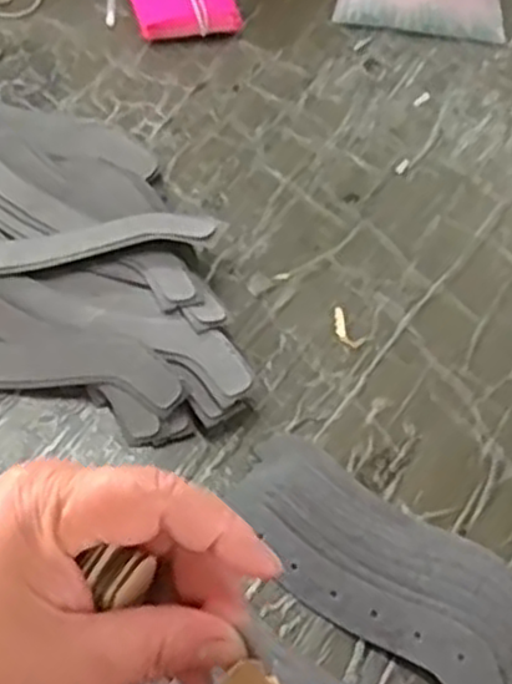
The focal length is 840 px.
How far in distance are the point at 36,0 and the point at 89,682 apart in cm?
49.0

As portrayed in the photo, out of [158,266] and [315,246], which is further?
[315,246]

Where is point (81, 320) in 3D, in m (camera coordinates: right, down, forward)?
(-0.096, -0.011, 0.452)

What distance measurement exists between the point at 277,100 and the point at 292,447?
9.53 inches

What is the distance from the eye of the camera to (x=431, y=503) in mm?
456

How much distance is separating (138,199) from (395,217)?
161 mm

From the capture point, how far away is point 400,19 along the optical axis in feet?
1.977

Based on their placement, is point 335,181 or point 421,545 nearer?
point 421,545

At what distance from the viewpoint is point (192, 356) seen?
0.449m

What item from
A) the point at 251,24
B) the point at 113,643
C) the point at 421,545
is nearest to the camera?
the point at 113,643

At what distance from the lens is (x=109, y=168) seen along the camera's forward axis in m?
0.506

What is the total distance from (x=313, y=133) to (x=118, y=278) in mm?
174

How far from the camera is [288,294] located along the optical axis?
1.655ft

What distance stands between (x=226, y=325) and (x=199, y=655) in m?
0.259

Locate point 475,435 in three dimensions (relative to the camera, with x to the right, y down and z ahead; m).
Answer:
(0.121, 0.053, 0.478)

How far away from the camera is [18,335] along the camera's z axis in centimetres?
44.7

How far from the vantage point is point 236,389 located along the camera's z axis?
17.51 inches

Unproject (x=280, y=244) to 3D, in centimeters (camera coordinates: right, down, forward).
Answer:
(1.4, -5.9, 52.0)

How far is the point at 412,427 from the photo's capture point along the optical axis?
1.560 ft

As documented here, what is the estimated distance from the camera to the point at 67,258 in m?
0.460

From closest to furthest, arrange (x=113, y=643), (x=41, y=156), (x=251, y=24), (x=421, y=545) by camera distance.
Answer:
(x=113, y=643)
(x=421, y=545)
(x=41, y=156)
(x=251, y=24)

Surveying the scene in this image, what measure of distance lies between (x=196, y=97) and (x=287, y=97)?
60 millimetres
